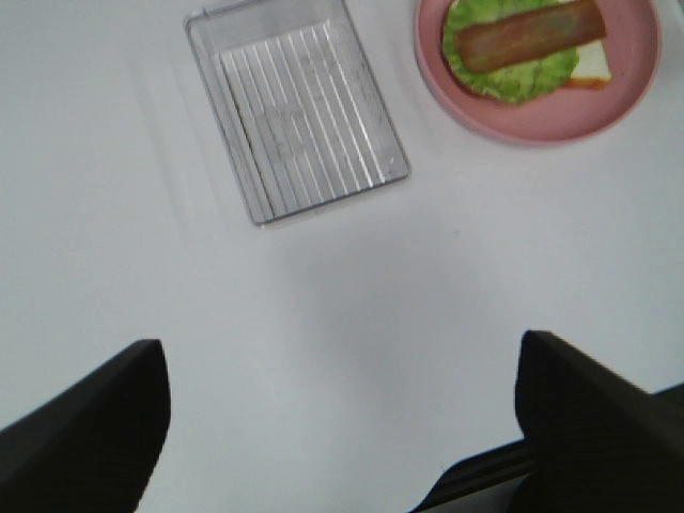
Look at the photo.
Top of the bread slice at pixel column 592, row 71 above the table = 3 centimeters
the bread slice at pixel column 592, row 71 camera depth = 45 centimeters
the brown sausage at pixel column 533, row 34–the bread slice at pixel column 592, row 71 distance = 6 centimeters
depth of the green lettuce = 45 centimeters
